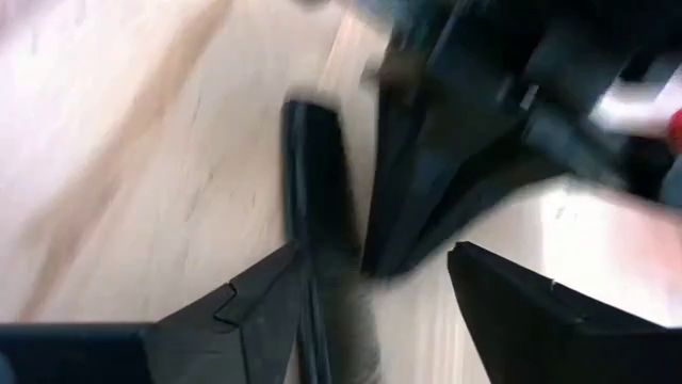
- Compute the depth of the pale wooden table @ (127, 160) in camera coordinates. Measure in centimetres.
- Roughly 10.7 centimetres.
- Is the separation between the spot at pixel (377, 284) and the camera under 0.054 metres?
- No
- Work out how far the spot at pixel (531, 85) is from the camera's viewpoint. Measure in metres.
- 0.098 metres.
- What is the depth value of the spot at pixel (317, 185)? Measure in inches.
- Estimated at 5.2 inches.
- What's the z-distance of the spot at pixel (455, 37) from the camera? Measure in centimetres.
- The spot at pixel (455, 37) sits about 9.9 centimetres away.
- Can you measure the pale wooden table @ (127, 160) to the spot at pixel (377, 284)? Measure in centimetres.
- roughly 9.4 centimetres
